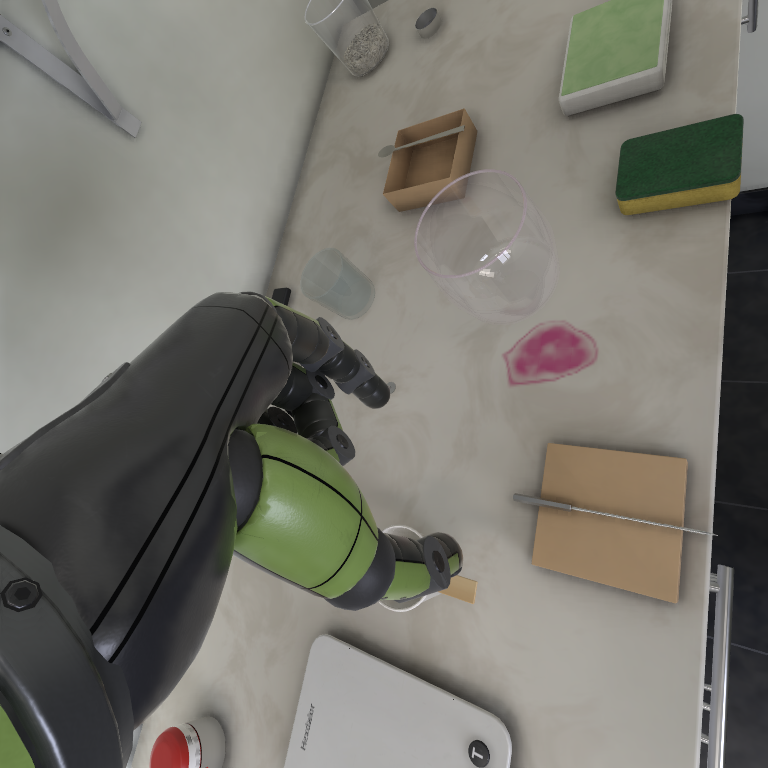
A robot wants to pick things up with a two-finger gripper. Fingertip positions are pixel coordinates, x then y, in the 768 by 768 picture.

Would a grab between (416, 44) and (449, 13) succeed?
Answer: Yes

